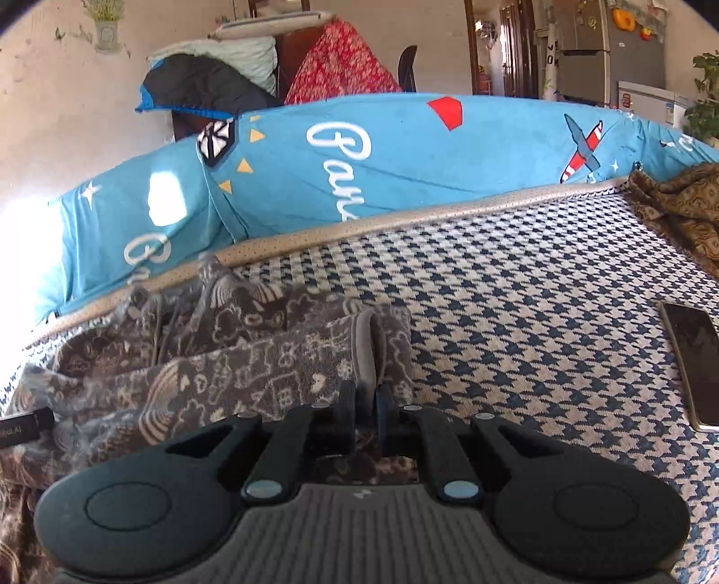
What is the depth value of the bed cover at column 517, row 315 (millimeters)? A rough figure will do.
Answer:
285 mm
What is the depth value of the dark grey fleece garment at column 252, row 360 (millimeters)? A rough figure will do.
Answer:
180 mm
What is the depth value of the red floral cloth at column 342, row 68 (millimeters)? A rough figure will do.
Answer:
960 mm
